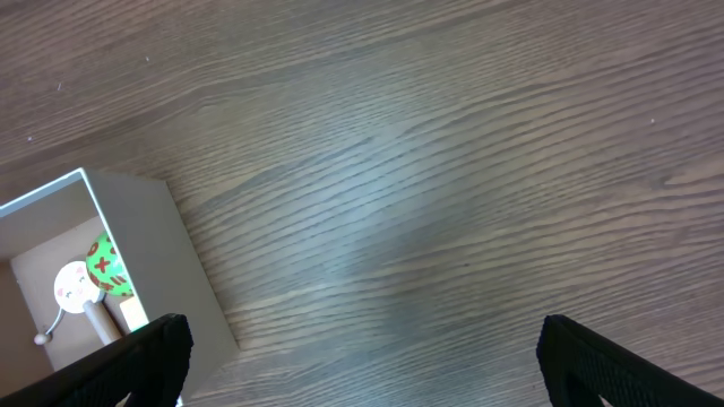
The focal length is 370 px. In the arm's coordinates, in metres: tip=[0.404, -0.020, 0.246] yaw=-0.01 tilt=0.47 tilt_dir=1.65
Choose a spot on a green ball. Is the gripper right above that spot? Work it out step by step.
Green ball: pixel (106, 271)
Where the gripper would land: (372, 249)
Offset right in the picture ≈ -0.216 m
Offset up in the picture ≈ -0.015 m
Picture right, in the arm's axes = (cos(yaw), sin(yaw)) = (cos(-0.01), sin(-0.01)) = (1.000, -0.010)
Picture up, in the arm's axes = (-sin(yaw), cos(yaw)) = (0.010, 1.000)
Move = offset right × picture right + offset up × picture up = -0.216 × (1.000, -0.010) + (-0.015) × (0.010, 1.000) = (-0.216, -0.013) m
Target = tip + move = (0.404, -0.020) + (-0.216, -0.013) = (0.188, -0.033) m
Distance to move = √((-0.216)² + (-0.013)²) = 0.216 m
Lined up (within 0.02 m)? 0.216 ≥ 0.02, so no
